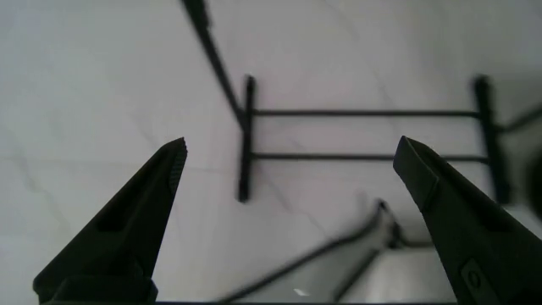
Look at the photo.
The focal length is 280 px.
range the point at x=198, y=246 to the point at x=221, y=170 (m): 0.22
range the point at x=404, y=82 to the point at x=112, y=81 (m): 0.99
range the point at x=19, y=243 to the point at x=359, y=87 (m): 1.13
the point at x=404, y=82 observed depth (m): 0.88
